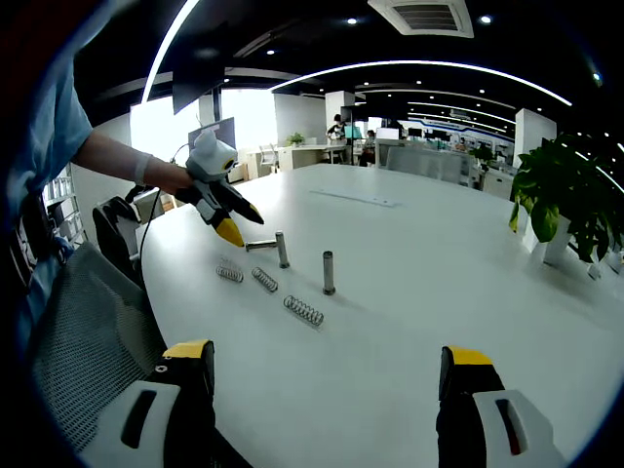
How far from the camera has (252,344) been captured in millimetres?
197

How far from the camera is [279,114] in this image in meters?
4.329

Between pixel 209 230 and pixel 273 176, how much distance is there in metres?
0.625

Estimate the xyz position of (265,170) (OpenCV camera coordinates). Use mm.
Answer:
(-1282, -1769, 4289)

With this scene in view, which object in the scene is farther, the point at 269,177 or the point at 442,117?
the point at 442,117

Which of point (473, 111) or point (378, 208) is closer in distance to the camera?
point (378, 208)

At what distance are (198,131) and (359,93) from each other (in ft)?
18.415

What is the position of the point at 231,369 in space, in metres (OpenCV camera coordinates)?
(-0.092, 0.122, 0.169)

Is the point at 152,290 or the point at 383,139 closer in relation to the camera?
the point at 152,290

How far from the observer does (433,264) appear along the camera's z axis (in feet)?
1.004

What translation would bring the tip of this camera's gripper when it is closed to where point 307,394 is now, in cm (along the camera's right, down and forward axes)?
(-1.7, 6.7, 2.4)

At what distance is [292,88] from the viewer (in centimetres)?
424.4

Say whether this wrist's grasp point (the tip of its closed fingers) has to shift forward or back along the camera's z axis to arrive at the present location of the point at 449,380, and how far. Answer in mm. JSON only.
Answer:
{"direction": "back", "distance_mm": 70}

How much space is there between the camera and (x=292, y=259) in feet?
1.113

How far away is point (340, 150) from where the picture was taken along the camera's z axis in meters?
4.002

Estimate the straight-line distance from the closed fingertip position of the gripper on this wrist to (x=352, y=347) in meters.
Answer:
0.083

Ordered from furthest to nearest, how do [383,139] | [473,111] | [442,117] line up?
1. [442,117]
2. [473,111]
3. [383,139]

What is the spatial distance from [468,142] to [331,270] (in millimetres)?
6412

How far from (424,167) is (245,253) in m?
1.059

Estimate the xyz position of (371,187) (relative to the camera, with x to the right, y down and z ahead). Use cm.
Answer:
(18.4, -22.8, 73.4)

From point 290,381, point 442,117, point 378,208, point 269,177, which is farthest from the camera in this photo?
point 442,117

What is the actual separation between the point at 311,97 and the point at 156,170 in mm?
6227

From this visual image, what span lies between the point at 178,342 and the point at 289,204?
47.6 centimetres

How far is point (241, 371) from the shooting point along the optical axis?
16.7 cm

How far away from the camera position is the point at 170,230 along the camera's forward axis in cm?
49.0

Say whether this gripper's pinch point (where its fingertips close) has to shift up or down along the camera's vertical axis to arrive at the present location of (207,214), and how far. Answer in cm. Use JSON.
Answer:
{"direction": "up", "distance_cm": 11.2}

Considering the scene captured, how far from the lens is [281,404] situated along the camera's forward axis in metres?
0.141
